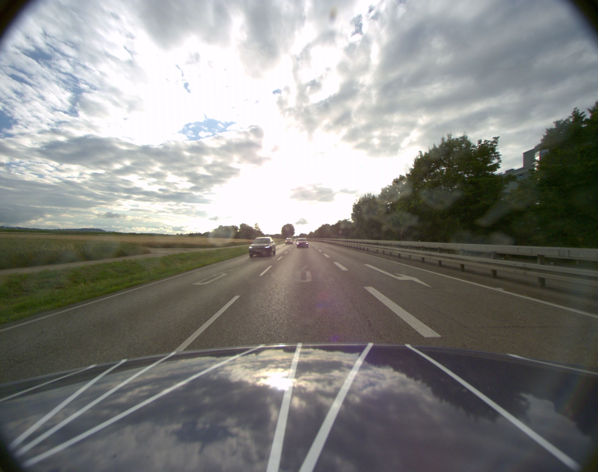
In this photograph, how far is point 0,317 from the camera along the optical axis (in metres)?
4.91

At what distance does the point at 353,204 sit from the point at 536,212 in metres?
43.7

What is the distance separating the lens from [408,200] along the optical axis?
30147 millimetres

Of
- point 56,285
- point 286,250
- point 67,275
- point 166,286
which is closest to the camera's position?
point 166,286

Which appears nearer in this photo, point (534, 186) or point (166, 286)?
point (166, 286)

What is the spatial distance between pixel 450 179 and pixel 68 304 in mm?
29498

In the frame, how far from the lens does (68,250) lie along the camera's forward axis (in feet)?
46.1

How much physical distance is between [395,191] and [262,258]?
32379mm

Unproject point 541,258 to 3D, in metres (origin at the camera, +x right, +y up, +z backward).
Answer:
(5.99, -0.50, -5.23)

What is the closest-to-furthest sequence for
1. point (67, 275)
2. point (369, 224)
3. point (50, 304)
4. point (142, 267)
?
point (50, 304) < point (67, 275) < point (142, 267) < point (369, 224)

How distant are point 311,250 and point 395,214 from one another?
20817mm

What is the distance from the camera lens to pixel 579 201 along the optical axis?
13.8 meters

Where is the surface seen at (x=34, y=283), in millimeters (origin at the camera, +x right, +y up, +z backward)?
(-9984, -1700, -7877)

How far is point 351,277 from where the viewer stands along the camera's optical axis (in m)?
8.31

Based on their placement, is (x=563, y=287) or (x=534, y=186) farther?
(x=534, y=186)

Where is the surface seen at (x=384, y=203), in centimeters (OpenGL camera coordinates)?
(1704, 702, -4227)

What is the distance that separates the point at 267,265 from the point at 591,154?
20099 mm

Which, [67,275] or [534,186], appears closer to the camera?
[67,275]

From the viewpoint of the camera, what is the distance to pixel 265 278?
28.4 ft

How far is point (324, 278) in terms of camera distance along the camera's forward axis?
8.40 m

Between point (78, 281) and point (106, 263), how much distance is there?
5358 mm

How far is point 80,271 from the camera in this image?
976 centimetres

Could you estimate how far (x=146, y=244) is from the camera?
94.8 ft
